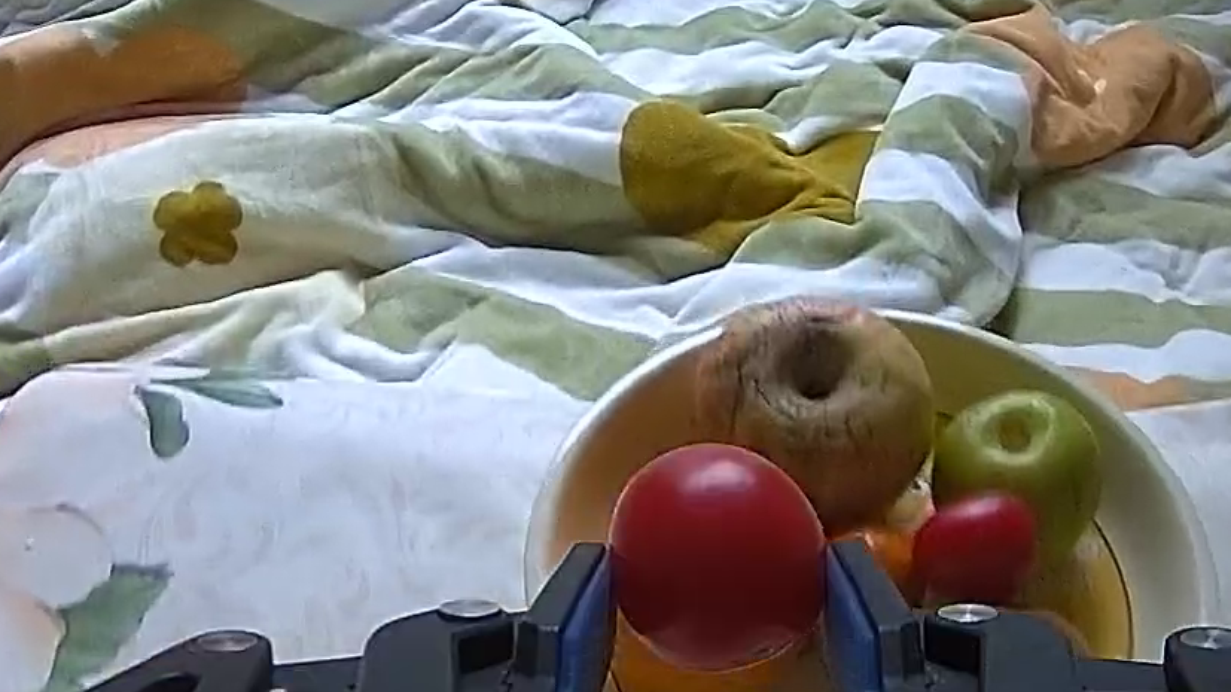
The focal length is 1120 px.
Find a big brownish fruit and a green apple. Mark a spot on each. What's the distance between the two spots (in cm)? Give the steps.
Big brownish fruit: pixel (809, 383), depth ≈ 31.8 cm
Green apple: pixel (1023, 444), depth ≈ 31.8 cm
Offset in the image plane ≈ 6.6 cm
Depth offset = 31.8 − 31.8 = 0.0 cm
Distance = √(offset in the image plane² + depth offset²) = √(6.6² + 0.0²) = 6.6 cm
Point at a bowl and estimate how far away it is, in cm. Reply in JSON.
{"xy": [634, 423], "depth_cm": 34.5}
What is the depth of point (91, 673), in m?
0.29
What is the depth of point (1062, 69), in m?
0.87
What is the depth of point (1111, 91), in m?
0.87
